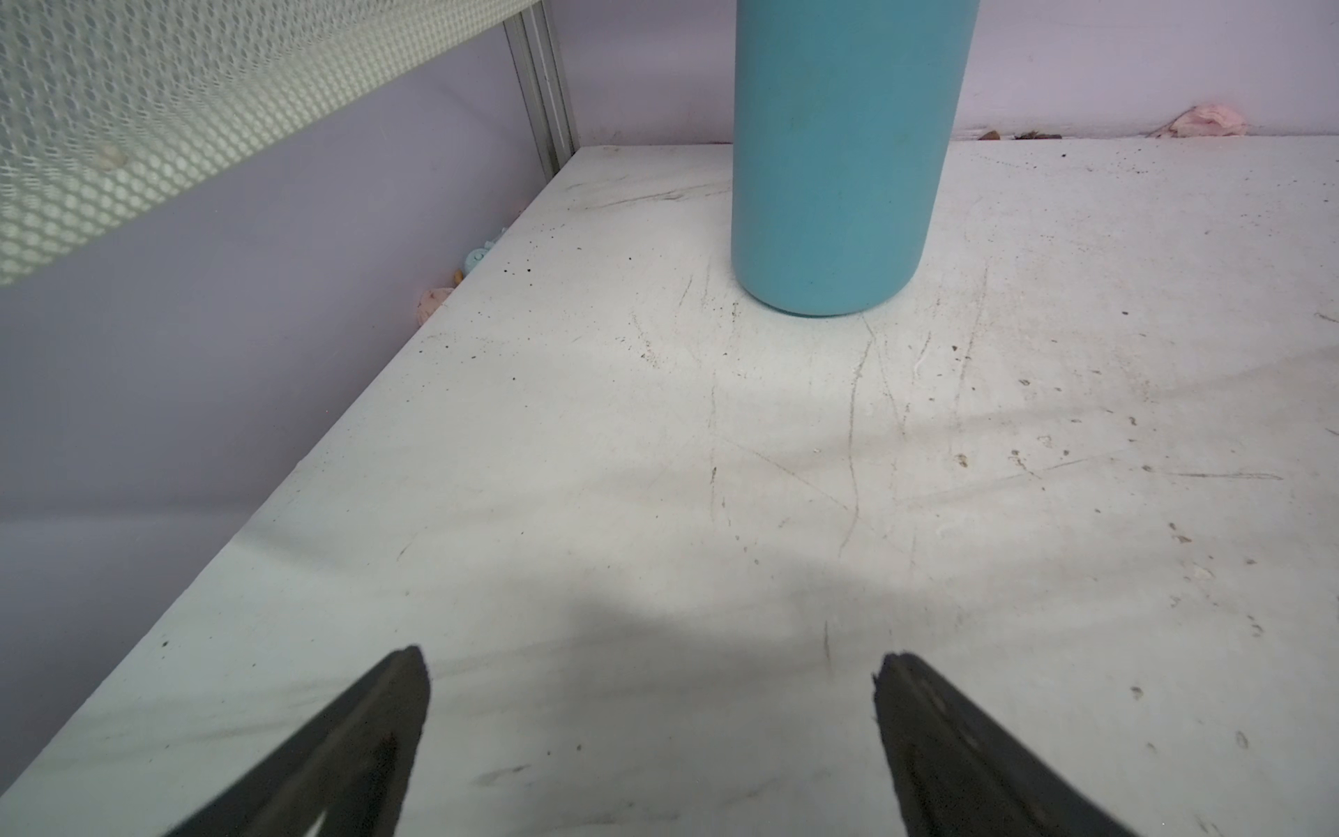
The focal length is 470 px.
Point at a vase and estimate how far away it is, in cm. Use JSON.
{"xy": [832, 161], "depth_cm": 19.1}
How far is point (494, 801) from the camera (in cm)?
13.5
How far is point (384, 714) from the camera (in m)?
0.08
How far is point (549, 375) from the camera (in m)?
0.25
